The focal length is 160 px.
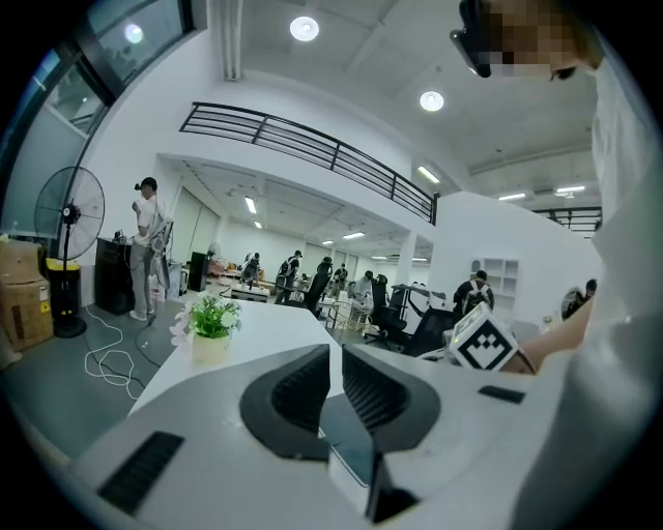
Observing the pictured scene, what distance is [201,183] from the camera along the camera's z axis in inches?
131.07

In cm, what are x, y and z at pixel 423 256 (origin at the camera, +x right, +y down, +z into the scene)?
(308.4, -31.4, 486.2)

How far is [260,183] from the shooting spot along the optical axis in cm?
294.7

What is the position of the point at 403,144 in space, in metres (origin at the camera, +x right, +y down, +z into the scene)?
(1.949, -3.325, 3.425)

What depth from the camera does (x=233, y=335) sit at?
514 millimetres

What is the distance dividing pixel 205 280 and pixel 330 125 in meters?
5.16

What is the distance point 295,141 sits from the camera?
2.45 m

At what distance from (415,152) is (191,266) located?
7.01m

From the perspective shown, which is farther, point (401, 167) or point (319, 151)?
point (401, 167)

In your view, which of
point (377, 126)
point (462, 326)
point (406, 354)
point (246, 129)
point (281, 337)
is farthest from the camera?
point (377, 126)

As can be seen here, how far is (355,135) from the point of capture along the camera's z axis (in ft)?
9.71

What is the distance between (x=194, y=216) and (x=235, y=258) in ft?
7.43

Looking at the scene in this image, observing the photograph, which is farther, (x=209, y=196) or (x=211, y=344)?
(x=209, y=196)

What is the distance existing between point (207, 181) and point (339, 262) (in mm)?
4879

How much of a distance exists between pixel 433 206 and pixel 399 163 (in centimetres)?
153.5

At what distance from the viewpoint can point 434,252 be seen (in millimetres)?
3572

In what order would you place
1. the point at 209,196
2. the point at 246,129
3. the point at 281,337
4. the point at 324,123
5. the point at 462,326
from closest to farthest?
the point at 462,326
the point at 281,337
the point at 246,129
the point at 324,123
the point at 209,196

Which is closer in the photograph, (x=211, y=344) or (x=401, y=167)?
(x=211, y=344)

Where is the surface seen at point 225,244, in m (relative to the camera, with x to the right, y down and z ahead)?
(-4.255, -0.823, 5.484)

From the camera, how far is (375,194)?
9.451 feet

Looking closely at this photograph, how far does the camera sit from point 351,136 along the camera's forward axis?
115.01 inches

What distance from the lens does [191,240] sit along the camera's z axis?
3.94 meters

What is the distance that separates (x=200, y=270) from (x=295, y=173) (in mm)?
3577
